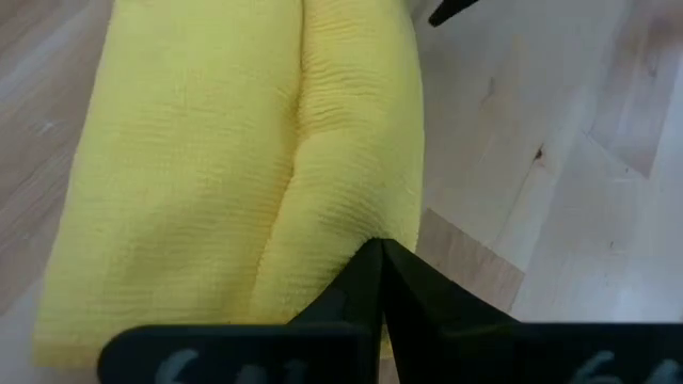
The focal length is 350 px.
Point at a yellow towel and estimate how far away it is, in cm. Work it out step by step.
Pixel: (248, 164)
Edge pixels: (70, 182), (421, 182)
Apparent size = 421 − 70 = 351 px
Actual size ≈ 9.8 cm
Distance = focal length × actual size / apparent size = 350 × 9.8 / 351 = 9.8 cm
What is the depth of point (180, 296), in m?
0.09
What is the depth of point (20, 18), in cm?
11.5
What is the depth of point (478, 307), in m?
0.06
